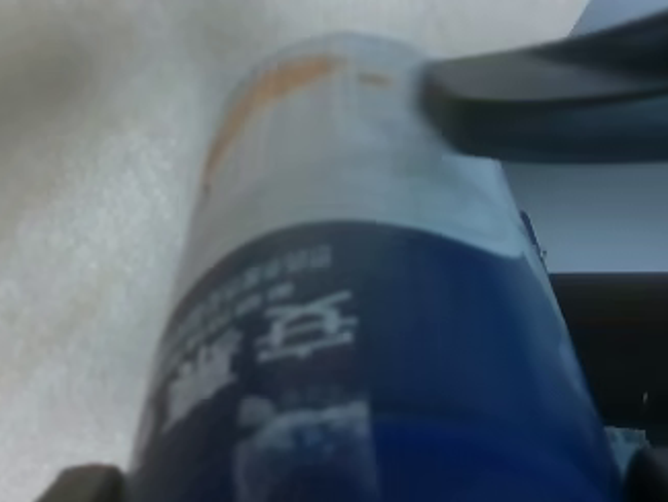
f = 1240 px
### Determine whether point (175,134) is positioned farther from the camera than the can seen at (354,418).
Yes.

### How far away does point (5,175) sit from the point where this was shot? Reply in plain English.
It's 0.340 m away.

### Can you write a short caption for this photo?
A blue and silvery-white container seen up close from a robot's gripper.

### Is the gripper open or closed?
It's hard to be sure, because only parts of the gripper can be seen at the edges of the photo.

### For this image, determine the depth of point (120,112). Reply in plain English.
Its depth is about 0.376 m.

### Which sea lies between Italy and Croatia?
The Adriatic Sea lies between Italy and Croatia.

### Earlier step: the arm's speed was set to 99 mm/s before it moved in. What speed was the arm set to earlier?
The arm was set to 99 mm/s.

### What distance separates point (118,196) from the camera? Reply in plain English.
Around 0.379 m.

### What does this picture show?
It shows a blurry close-up of a rounded container, pale at one end and dark blue with white markings at the other, against a pale surface, with a dark gripper finger reaching in from the right.

